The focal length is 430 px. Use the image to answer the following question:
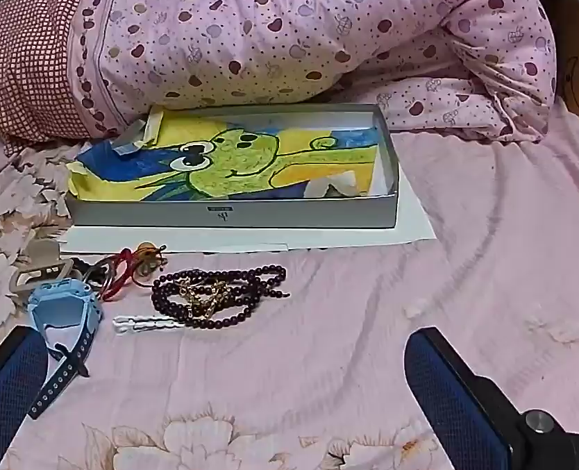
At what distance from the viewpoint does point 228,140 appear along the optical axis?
1.912 feet

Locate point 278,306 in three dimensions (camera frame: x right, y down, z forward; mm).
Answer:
(-7, 54, 320)

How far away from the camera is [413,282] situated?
0.326m

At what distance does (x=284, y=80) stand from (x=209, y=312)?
341 millimetres

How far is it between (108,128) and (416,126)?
451 mm

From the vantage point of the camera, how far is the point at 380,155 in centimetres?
51.5

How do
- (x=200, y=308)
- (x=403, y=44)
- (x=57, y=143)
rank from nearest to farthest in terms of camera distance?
(x=200, y=308) → (x=403, y=44) → (x=57, y=143)

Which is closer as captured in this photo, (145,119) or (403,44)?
(403,44)

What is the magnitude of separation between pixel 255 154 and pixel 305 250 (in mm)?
207

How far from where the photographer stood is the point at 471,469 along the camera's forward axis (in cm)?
7.4

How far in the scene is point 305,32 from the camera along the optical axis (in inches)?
18.80

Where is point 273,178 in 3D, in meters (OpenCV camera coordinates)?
(-0.018, -0.064, 0.489)

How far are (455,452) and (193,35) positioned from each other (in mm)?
541

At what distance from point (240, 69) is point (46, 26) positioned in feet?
1.121

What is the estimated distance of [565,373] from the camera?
0.222 metres

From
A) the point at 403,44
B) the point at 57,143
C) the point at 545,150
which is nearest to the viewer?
the point at 545,150

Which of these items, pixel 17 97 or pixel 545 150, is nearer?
pixel 545 150

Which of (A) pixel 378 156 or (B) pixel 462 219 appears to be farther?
(A) pixel 378 156

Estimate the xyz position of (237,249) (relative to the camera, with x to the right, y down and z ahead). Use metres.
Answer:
(-0.047, 0.013, 0.387)

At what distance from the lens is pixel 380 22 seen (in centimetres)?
47.1

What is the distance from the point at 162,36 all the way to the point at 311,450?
0.514 m

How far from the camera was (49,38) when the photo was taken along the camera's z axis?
53.5 centimetres

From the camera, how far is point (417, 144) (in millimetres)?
530
